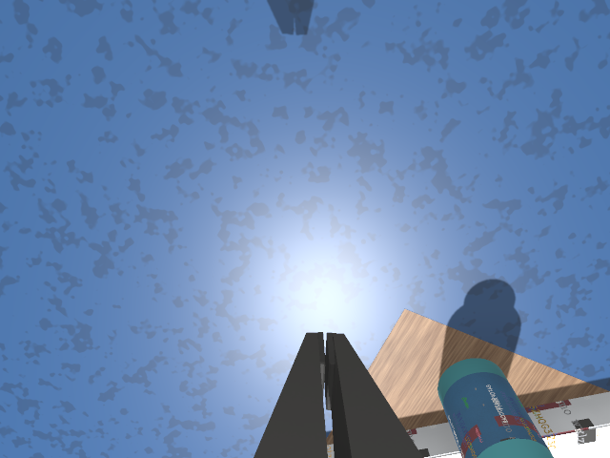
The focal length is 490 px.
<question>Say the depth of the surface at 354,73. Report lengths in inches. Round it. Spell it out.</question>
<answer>Ten inches</answer>
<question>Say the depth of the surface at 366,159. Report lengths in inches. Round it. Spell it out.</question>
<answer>Eleven inches</answer>
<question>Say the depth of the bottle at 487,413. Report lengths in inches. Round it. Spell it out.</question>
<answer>Eleven inches</answer>
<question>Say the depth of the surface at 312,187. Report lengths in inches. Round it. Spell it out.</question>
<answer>Eleven inches</answer>
